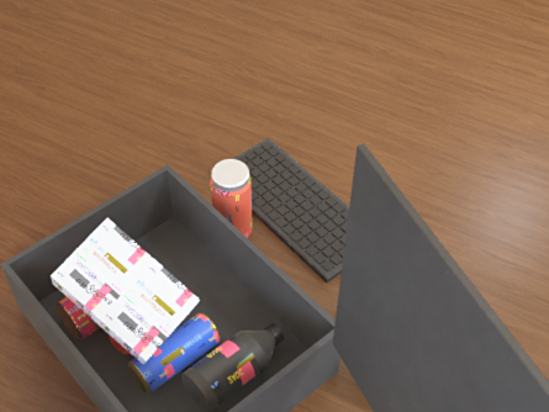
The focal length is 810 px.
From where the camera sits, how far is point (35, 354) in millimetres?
1191

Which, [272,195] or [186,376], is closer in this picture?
[186,376]

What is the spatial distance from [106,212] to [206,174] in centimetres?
24.8

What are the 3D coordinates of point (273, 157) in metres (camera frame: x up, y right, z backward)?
(0.087, -0.002, -1.438)

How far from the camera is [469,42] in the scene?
1.669 metres

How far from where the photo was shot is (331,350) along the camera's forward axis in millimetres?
1105

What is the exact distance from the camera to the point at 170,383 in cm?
116.1

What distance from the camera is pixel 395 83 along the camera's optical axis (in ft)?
5.209

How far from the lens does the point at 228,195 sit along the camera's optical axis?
48.57 inches

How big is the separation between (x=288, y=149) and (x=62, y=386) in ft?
1.912

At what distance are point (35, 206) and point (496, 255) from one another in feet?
2.551

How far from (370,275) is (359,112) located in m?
0.730

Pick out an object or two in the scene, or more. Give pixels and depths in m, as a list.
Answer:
- box [125,290]: 1.079 m
- jar [232,193]: 1.234 m
- keyboard [297,207]: 1.358 m
- bottle [231,366]: 1.109 m

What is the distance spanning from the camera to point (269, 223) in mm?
1340

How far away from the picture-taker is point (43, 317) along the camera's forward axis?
1093 millimetres

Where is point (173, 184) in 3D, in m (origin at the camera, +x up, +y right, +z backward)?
(0.034, -0.161, -1.281)
